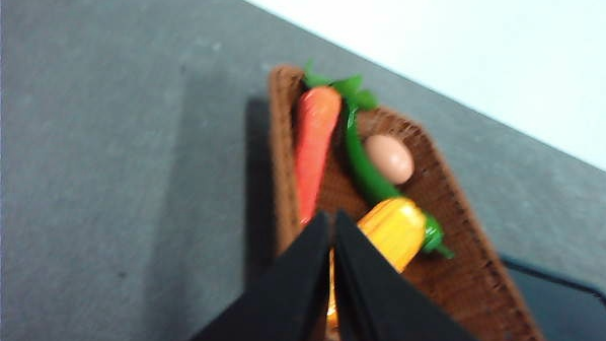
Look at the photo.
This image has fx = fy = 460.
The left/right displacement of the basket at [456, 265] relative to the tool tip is four inches to the right.
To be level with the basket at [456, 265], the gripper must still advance eight inches.
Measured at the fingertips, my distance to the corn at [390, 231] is nine inches.
